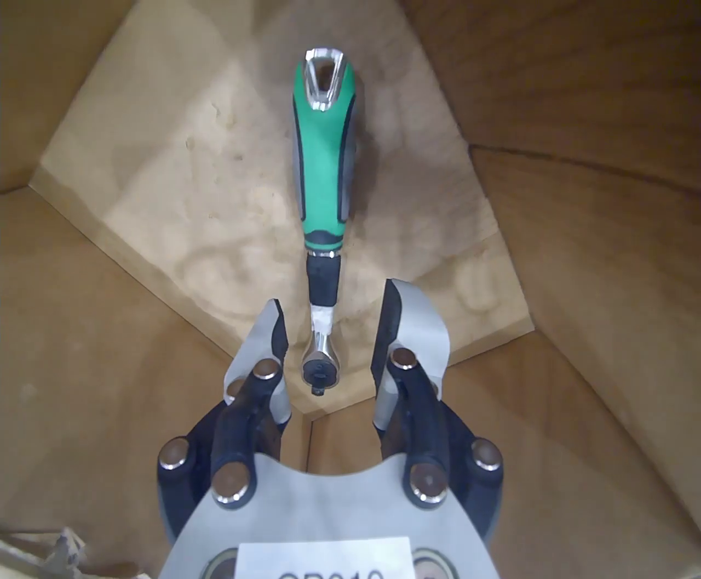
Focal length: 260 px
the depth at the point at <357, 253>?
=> 175 millimeters
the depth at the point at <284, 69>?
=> 123 millimeters
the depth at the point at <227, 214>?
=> 161 millimeters
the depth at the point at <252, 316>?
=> 202 millimeters
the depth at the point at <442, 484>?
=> 60 millimeters
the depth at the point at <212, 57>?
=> 120 millimeters
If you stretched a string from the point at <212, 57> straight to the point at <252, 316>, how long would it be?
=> 158 millimeters
